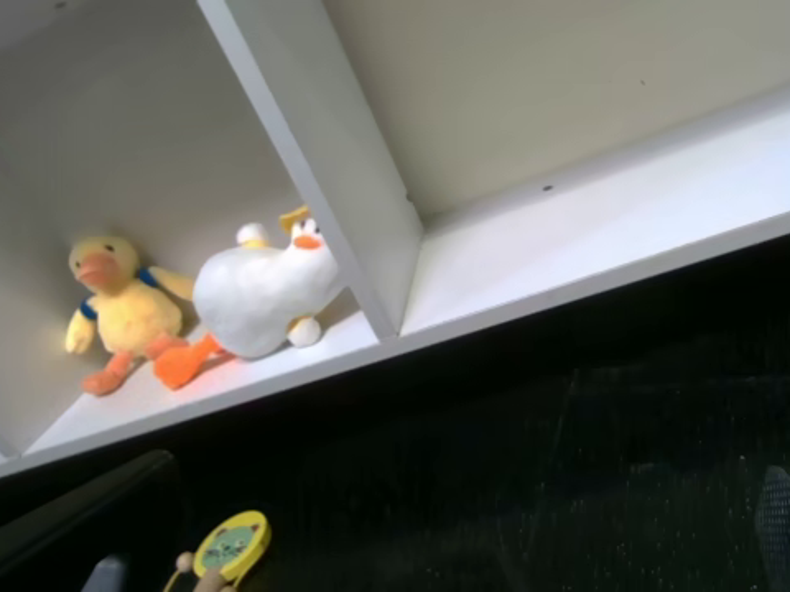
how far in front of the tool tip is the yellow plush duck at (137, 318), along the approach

0.307 m

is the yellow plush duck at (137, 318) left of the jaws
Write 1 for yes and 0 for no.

1

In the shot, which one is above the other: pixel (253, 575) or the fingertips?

the fingertips

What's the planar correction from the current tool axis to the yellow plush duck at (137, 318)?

0.257 m to the left; 0.150 m down

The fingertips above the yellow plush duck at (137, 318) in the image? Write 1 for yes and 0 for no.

0

